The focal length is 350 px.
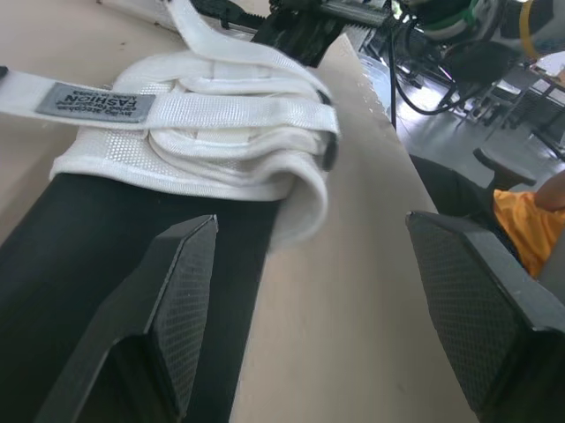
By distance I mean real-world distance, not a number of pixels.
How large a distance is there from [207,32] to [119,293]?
167 millimetres

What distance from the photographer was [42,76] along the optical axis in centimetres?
20.8

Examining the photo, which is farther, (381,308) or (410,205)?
(410,205)

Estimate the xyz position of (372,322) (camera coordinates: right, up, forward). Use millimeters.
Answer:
(44, -56, 173)

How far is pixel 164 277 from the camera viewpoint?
65 mm

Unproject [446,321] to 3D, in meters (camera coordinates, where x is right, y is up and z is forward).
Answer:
(0.037, -0.025, 0.079)

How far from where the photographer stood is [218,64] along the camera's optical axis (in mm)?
181

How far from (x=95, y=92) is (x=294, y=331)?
143 millimetres

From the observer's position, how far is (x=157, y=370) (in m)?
0.060

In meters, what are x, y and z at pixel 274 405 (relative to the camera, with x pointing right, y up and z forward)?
(-0.003, -0.073, 0.129)

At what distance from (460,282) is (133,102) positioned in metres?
0.151

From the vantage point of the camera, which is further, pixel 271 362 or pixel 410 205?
pixel 410 205

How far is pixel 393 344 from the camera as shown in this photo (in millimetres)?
168

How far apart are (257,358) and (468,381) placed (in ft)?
0.286

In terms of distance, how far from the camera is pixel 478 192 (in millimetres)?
1057

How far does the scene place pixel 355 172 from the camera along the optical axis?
0.885 ft

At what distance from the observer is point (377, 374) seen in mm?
153

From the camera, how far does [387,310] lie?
7.16 inches

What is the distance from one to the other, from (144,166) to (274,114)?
62 millimetres

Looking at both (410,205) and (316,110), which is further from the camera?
(410,205)

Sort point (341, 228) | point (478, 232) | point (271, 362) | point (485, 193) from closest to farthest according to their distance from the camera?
point (478, 232), point (271, 362), point (341, 228), point (485, 193)

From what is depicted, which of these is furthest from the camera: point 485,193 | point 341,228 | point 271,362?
point 485,193

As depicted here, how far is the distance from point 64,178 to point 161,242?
0.096 metres
